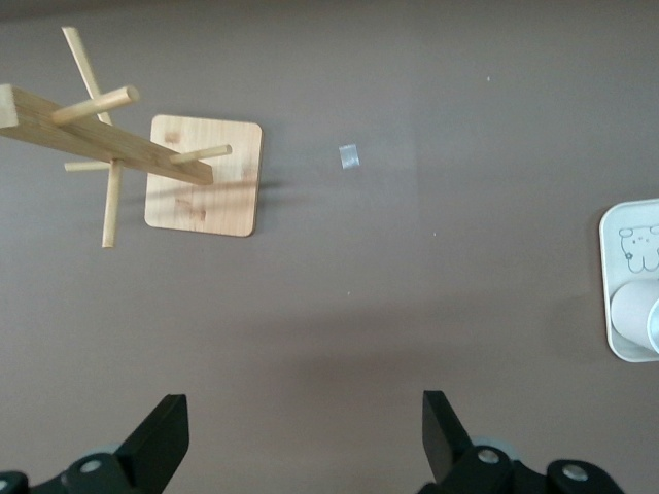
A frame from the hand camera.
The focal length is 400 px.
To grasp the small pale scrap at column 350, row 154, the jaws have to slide right.
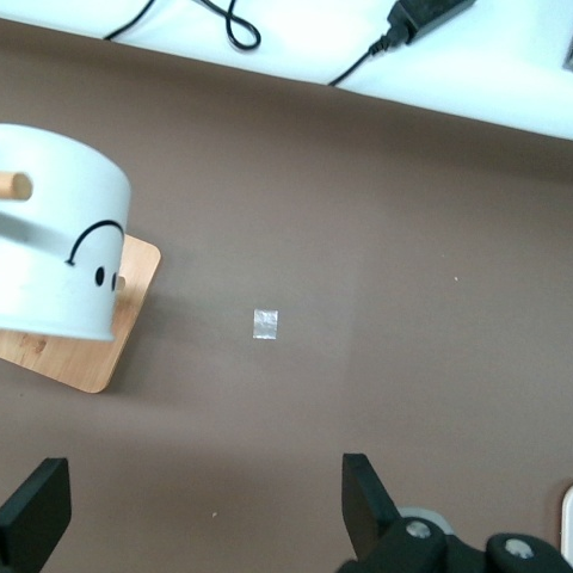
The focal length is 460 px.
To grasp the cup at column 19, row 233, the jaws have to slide left.
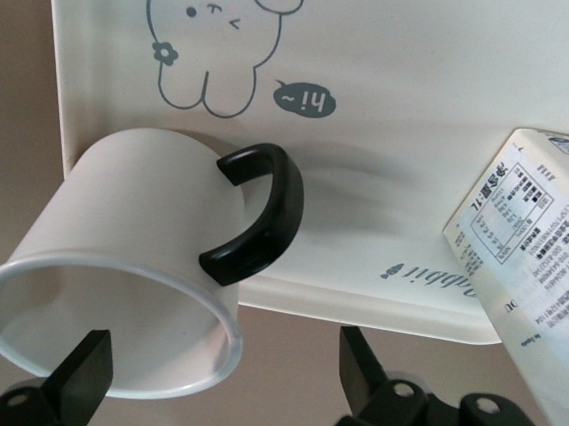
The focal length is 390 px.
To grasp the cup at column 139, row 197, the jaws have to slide left.
